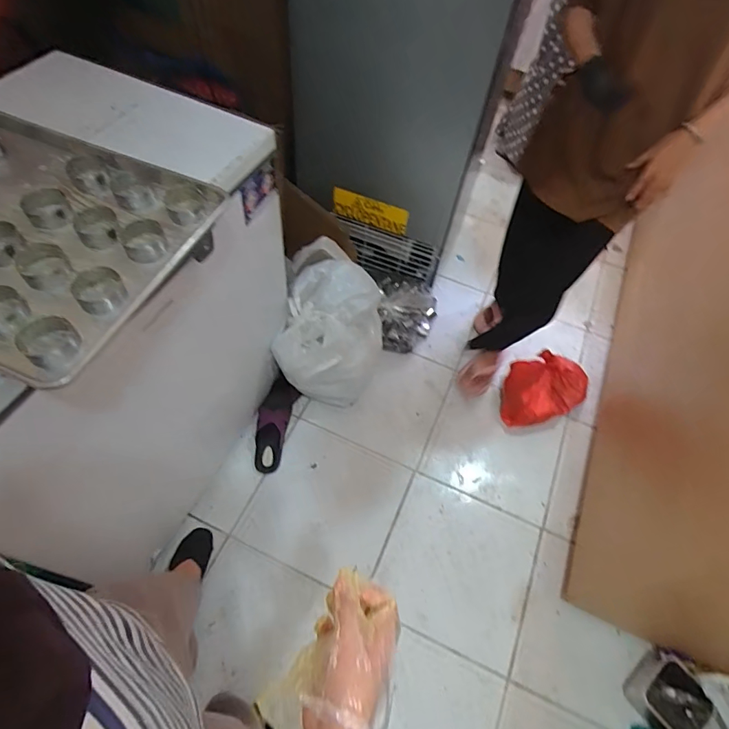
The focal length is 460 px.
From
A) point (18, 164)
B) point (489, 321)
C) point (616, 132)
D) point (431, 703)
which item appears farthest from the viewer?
point (489, 321)

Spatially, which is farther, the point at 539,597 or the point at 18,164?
the point at 539,597

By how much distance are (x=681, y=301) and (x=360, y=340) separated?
0.933 metres

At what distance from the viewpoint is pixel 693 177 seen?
1317mm

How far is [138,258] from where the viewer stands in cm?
66.7

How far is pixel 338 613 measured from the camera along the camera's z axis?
365 mm

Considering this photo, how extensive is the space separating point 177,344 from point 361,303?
0.540 m

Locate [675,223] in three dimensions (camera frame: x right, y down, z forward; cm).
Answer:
(95.5, -43.2, 140.9)

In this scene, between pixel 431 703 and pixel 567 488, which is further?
pixel 567 488

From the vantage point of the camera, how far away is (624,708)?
109.5cm

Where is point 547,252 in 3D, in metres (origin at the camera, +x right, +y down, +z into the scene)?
(0.444, -0.270, 1.111)

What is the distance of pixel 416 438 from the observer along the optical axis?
1.437 meters

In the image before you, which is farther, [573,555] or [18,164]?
[573,555]

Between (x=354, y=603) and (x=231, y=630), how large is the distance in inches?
36.65

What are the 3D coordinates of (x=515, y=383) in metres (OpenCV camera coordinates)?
(0.472, 0.059, 1.435)

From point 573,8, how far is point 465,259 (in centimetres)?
100.7

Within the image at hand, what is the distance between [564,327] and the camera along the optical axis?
5.447 ft

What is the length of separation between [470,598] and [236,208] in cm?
112.6

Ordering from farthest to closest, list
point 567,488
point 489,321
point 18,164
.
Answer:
1. point 489,321
2. point 567,488
3. point 18,164

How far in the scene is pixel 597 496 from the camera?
132.1 cm

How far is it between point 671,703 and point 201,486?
4.156 feet

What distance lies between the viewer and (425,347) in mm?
1611

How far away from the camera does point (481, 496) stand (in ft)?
4.445
